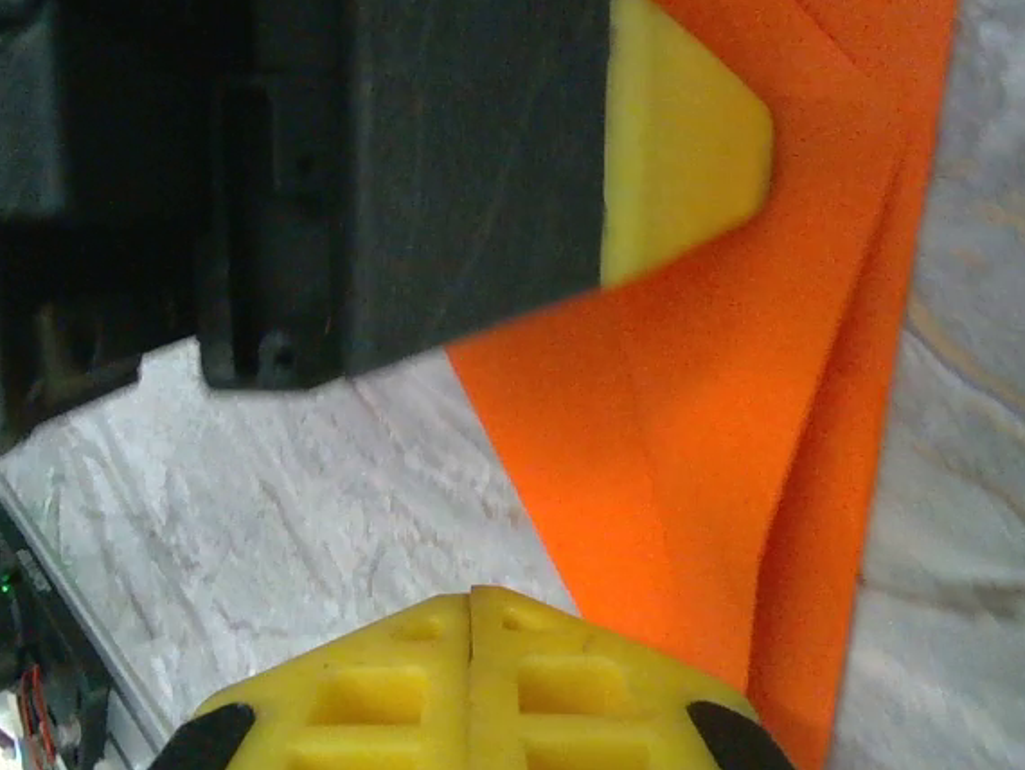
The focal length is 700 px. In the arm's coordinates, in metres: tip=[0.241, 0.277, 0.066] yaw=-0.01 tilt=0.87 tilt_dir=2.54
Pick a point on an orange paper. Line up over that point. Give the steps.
Orange paper: at (682, 421)
Going straight down, the gripper lands at: (657, 549)
Gap right in the image ~ 0.007 m
Gap up in the image ~ 0.024 m
Image right, in the arm's axes = (cos(yaw), sin(yaw)) = (cos(-0.01), sin(-0.01)) = (1.000, -0.010)
Image up, in the arm's axes = (-sin(yaw), cos(yaw)) = (0.010, 1.000)
Move = gap right * image right + gap up * image up = 0.007 * (1.000, -0.010) + 0.024 * (0.010, 1.000) = (0.007, 0.024) m
Goal = tip + move = (0.241, 0.277) + (0.007, 0.024) = (0.248, 0.301) m
Length of the move = sqrt(0.007**2 + 0.024**2) = 0.025 m
Lined up before moving (within 0.02 m)? 0.025 >= 0.02, so no
